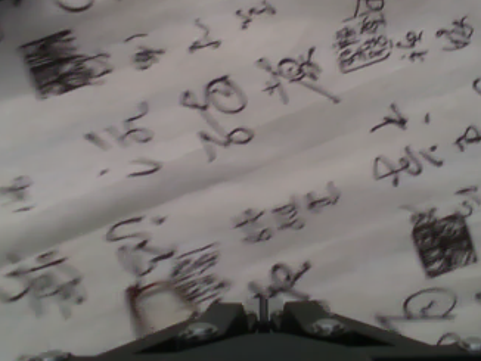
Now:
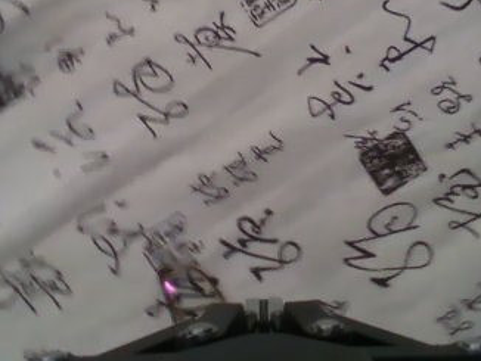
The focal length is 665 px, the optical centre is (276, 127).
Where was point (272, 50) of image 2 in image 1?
[351, 100]
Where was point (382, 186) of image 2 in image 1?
[428, 267]
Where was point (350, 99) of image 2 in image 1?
[417, 170]
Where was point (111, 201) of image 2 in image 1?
[149, 215]
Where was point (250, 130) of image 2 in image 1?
[309, 176]
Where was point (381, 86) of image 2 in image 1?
[451, 164]
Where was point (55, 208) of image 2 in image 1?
[90, 206]
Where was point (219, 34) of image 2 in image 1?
[302, 69]
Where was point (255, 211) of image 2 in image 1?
[294, 262]
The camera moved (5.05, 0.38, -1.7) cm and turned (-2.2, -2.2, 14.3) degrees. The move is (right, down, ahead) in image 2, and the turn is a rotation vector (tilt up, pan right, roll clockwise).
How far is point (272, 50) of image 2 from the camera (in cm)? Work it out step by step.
Match in image 1: (351, 100)
Lens distortion: small
With the camera's turn undone = (351, 100) rotated by (2.2, 2.2, -14.3) degrees = (365, 53)
Parallax in x = 365 - 272 = 93 px
Pixels from centre = 365 - 276 = 89 px
Depth = (focal length * move right - pixels from centre * move ahead) / parallax = (665 * 5.05 - 89 * (-1.7)) / 93 = (3358.25 - (-151.3)) / 93 = 3509.55 / 93 = 37.7 cm
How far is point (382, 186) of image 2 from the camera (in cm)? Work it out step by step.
Match in image 1: (428, 267)
Lens distortion: small
With the camera's turn undone = (428, 267) rotated by (2.2, 2.2, -14.3) degrees = (481, 197)
Parallax in x = 481 - 382 = 99 px
Pixels from centre = 481 - 276 = 205 px
Depth = (focal length * move right - pixels from centre * move ahead) / parallax = (665 * 5.05 - 205 * (-1.7)) / 99 = (3358.25 - (-348.5)) / 99 = 3706.75 / 99 = 37.4 cm
